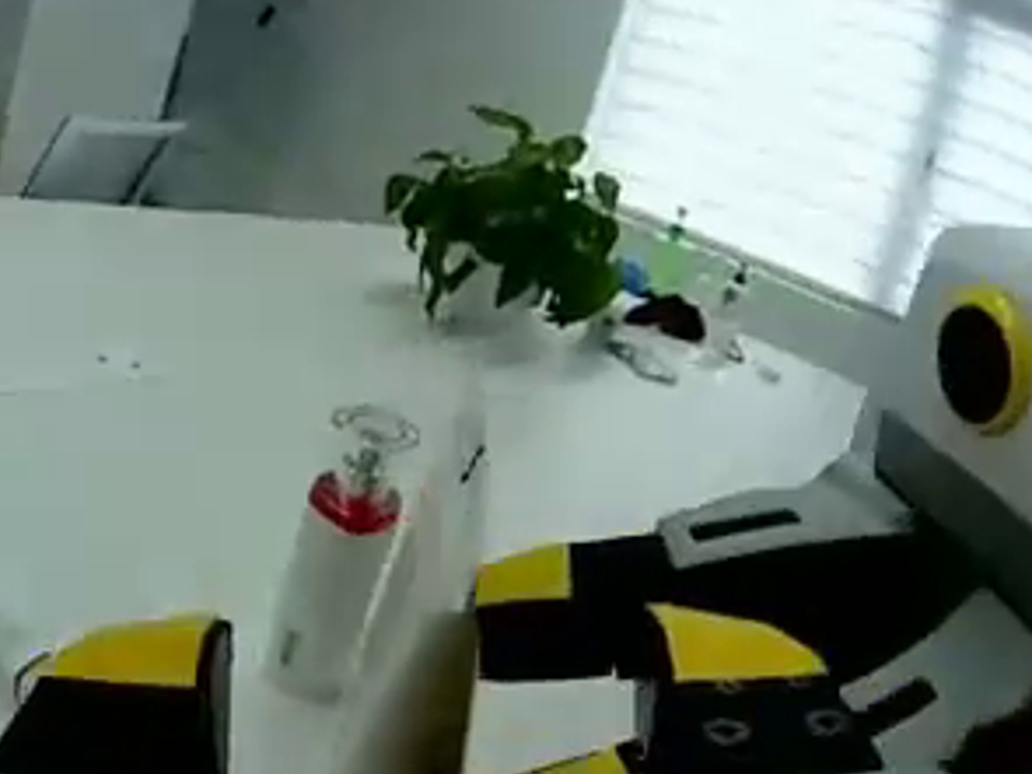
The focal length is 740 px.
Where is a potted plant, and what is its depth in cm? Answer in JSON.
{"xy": [516, 215], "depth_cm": 105.7}
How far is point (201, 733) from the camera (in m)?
0.074
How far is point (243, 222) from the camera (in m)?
1.409
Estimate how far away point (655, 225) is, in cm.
255.5
